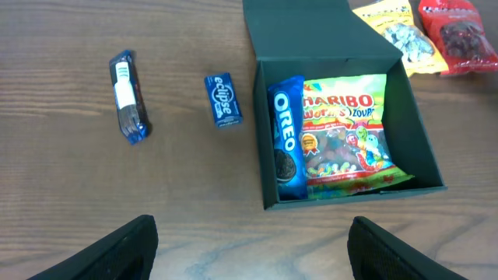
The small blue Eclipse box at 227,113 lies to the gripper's left.
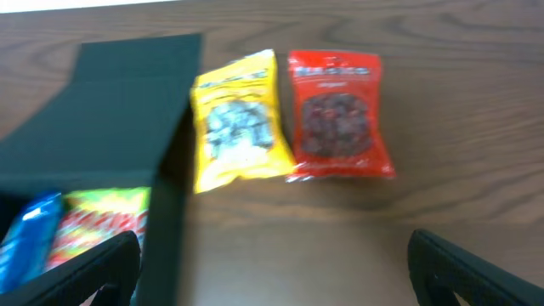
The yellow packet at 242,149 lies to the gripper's left.
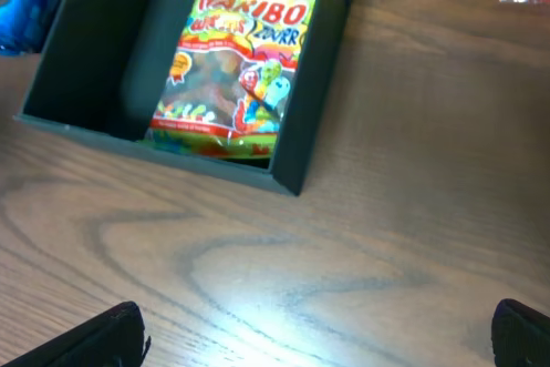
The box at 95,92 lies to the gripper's left.
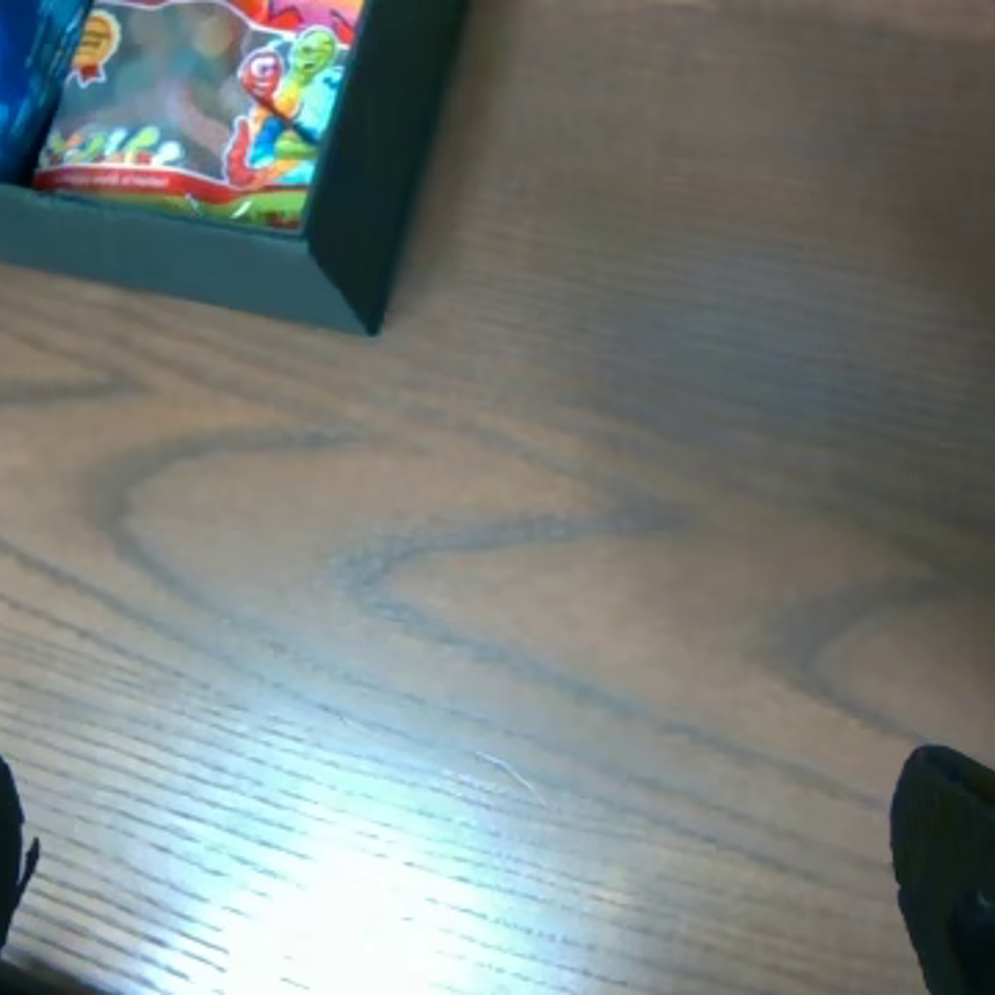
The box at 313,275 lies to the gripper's left.
